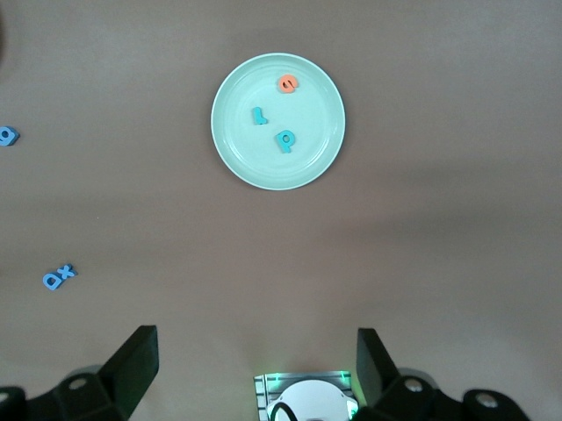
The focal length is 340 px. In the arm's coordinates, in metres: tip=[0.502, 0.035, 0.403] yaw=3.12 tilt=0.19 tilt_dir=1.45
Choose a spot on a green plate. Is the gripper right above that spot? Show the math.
Green plate: pixel (309, 167)
Where the gripper would land: (278, 175)
Offset right in the picture ≈ 0.049 m
Offset up in the picture ≈ 0.013 m
Picture right, in the arm's axes = (cos(yaw), sin(yaw)) = (cos(3.12), sin(3.12)) = (-1.000, 0.022)
Picture up, in the arm's axes = (-sin(yaw), cos(yaw)) = (-0.022, -1.000)
Move = offset right · picture right + offset up · picture up = 0.049 · (-1.000, 0.022) + 0.013 · (-0.022, -1.000) = (-0.049, -0.012) m
Target = tip + move = (0.502, 0.035) + (-0.049, -0.012) = (0.453, 0.023) m
Distance to move = √((-0.049)² + (-0.012)²) = 0.050 m
Lined up (within 0.02 m)? 0.050 ≥ 0.02, so no
